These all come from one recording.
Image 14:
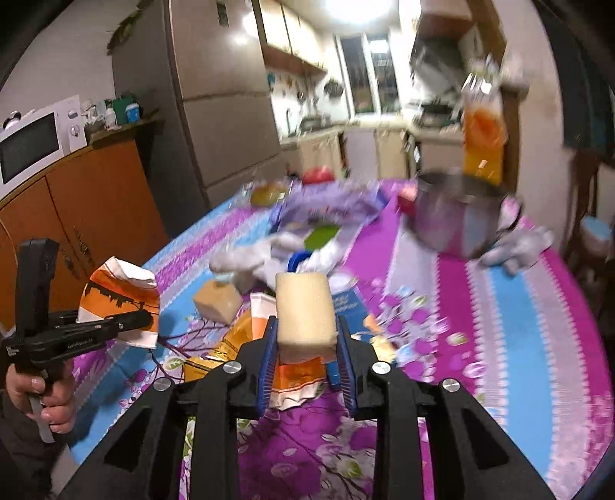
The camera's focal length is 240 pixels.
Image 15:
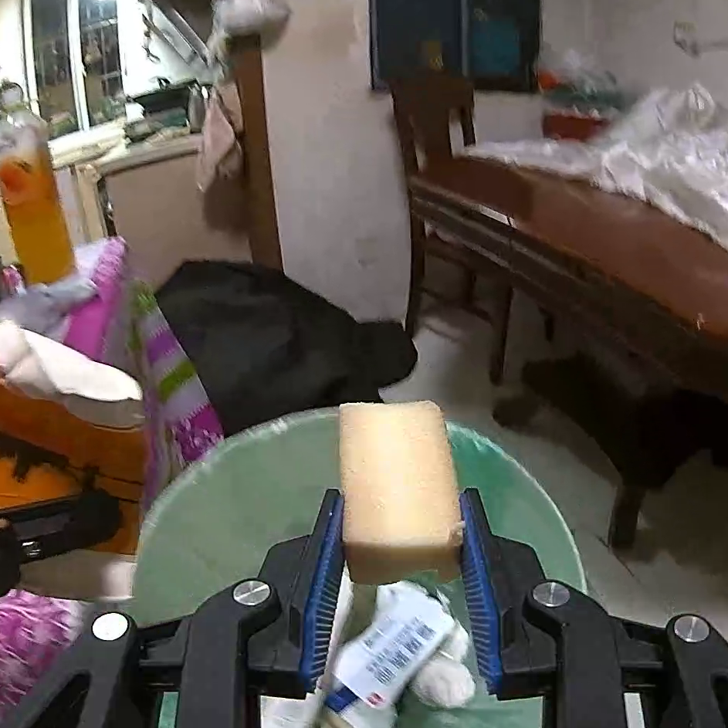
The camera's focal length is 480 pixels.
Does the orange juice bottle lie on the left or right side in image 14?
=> right
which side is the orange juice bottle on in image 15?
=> left
